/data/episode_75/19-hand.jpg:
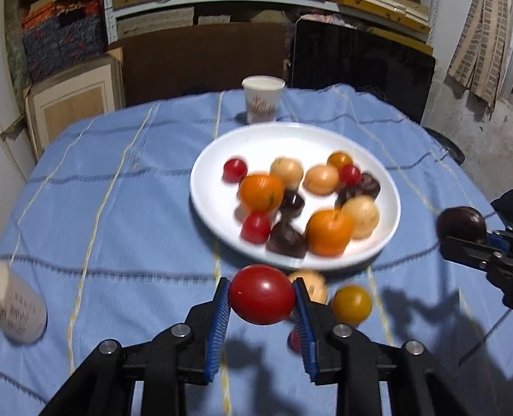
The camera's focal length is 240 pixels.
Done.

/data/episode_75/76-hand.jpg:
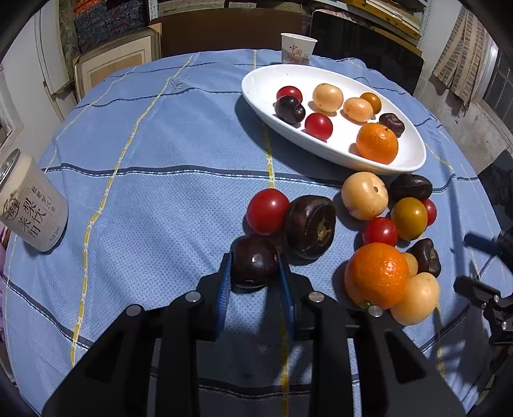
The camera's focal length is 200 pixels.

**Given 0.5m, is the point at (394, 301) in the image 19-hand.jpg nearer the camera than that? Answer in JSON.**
{"answer": true}

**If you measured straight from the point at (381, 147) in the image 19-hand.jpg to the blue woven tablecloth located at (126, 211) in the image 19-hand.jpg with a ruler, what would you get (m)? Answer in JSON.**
{"answer_m": 0.445}

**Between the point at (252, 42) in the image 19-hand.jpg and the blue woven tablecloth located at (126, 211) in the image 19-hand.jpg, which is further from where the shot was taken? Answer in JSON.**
{"answer": "point at (252, 42) in the image 19-hand.jpg"}

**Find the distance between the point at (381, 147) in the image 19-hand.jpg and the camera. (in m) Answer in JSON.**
{"answer_m": 0.415}

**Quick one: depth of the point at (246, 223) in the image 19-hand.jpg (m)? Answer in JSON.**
{"answer_m": 0.228}

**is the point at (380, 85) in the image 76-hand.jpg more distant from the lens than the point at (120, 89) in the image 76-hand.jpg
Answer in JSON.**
{"answer": true}

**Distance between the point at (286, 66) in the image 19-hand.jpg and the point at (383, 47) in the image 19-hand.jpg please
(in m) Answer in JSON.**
{"answer_m": 0.592}

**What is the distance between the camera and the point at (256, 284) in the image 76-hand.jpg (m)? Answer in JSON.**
{"answer_m": 0.109}

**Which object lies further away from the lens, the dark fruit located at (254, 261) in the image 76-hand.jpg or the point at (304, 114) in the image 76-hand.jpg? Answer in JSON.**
{"answer": "point at (304, 114) in the image 76-hand.jpg"}

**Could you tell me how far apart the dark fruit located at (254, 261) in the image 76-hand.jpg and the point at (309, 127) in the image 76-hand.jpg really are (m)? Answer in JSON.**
{"answer_m": 0.139}

